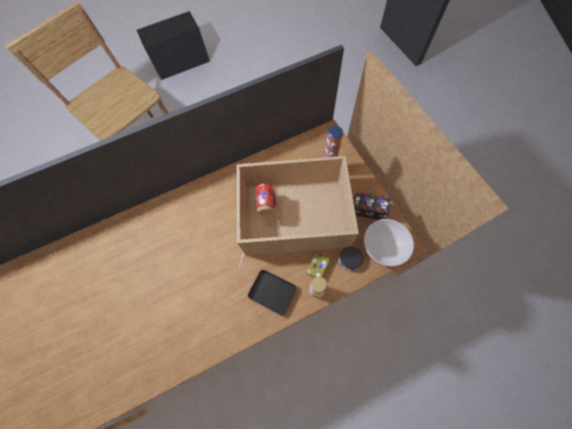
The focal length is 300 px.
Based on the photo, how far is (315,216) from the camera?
46.46 inches

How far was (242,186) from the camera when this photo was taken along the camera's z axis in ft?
3.71

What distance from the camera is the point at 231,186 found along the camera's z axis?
1251 millimetres

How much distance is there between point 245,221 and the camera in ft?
3.71

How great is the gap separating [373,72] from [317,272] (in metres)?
0.78

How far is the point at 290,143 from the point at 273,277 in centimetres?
59.7

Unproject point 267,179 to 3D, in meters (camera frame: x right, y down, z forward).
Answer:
(-0.073, -0.141, 1.188)

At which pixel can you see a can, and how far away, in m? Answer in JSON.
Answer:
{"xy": [350, 258], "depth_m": 1.078}

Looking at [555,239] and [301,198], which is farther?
[555,239]

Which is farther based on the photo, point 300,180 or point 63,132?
point 63,132

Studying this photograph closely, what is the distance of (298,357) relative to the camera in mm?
1630

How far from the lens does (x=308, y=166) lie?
112.0 cm

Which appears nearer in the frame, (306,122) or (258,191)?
(258,191)

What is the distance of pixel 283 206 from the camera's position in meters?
1.20

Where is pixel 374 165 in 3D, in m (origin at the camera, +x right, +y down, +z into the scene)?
(0.427, -0.236, 1.438)

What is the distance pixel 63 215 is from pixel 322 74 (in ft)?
3.65

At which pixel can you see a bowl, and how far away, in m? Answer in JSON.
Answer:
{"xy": [388, 242], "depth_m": 1.127}

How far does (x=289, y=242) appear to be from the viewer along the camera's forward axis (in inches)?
39.94

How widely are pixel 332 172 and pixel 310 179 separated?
0.09 meters
